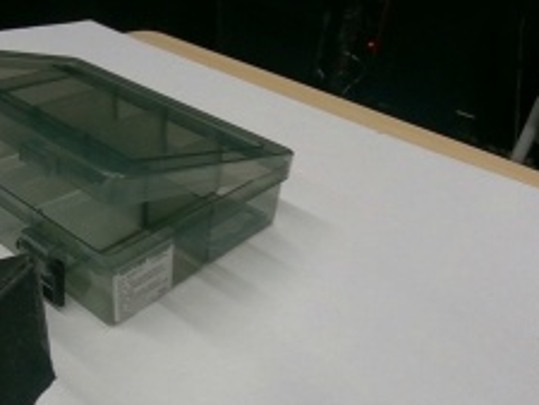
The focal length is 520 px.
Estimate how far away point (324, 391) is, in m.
0.217
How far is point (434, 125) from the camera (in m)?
1.939
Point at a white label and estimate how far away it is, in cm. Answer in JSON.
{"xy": [142, 283], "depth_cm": 23.2}
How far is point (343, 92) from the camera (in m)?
2.033
